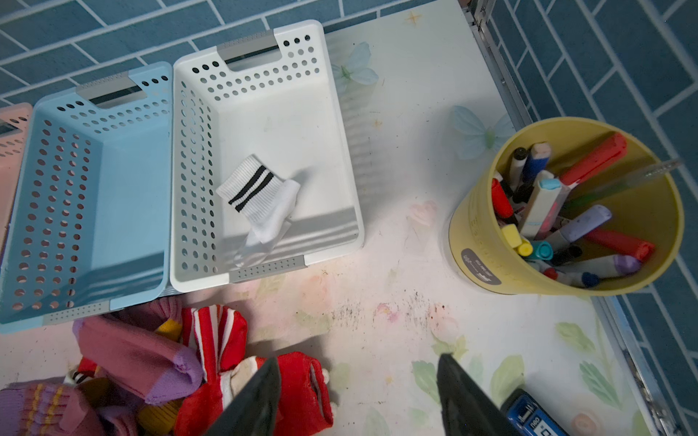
I'm trying to aim at the white basket at (265, 111) — tell me the sideways and up/down shift. Give it in inches. A rough figure will do.
Answer: left: 6; up: 3
Please say if the white sock at (260, 196) is on the left or right of the tool.
Answer: left
how far forward must the claw go to be level with the white sock at (260, 196)
Give it in inches. A rough figure will do.
Answer: 10
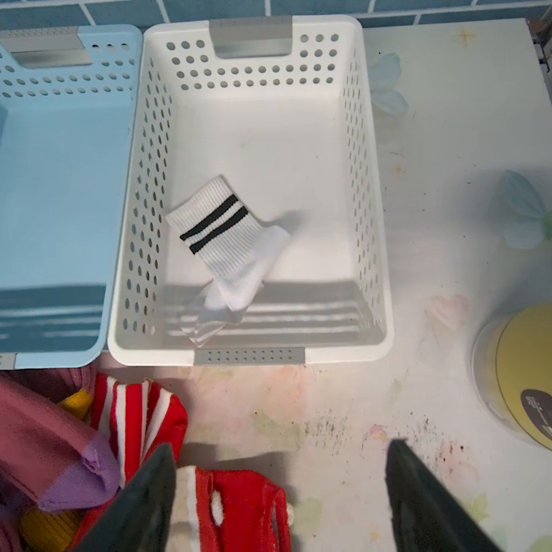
I'm trying to aim at the white basket at (259, 121) — tell me the sideways and up/down shift. Give it in inches. A rough figure will do.
Answer: left: 1; up: 2
Please say if the white sock at (239, 248) is on the left or right of the tool.
Answer: left
how far forward must the claw go to be level with the white basket at (259, 121)
Give it in inches. A rough figure will do.
Answer: 14
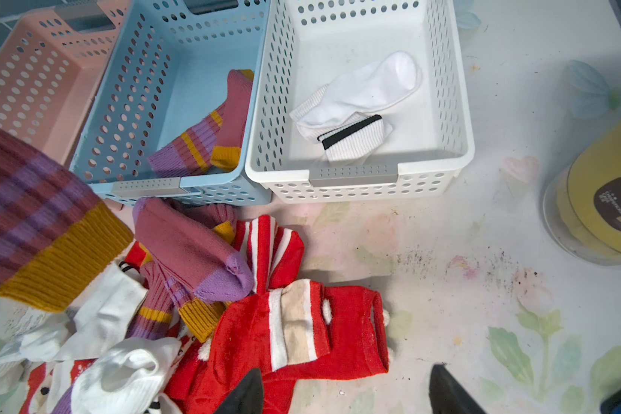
I'm trying to aim at the white basket at (327, 38) — tell me the sideways and up/down shift. Give it in inches. A rough figure will do.
Answer: left: 1; up: 7
Please say if the white sock at (103, 319) is on the left or right of the tool.
Answer: left
how far forward must the claw go to be level with the white sock at (103, 319)
Give it in inches. A rough figure will do.
Answer: 6
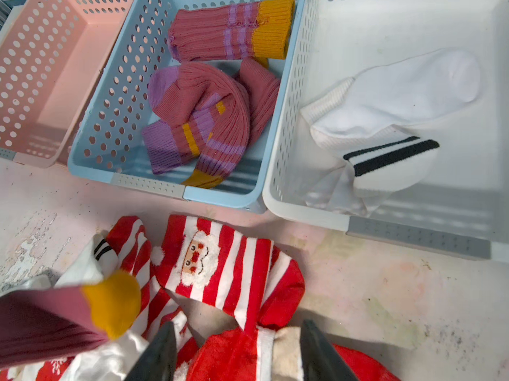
I'm trying to aim at the white sock at (410, 92) — tell me the sideways and up/down shift. Give it in inches. A rough figure will do.
Answer: right: 8; up: 2
Please say if the blue basket at (109, 157) is on the left or right of the tool.
Answer: left
how far forward must the claw go to be level with the blue basket at (109, 157)
Give it in inches. A rough figure will do.
Answer: 9
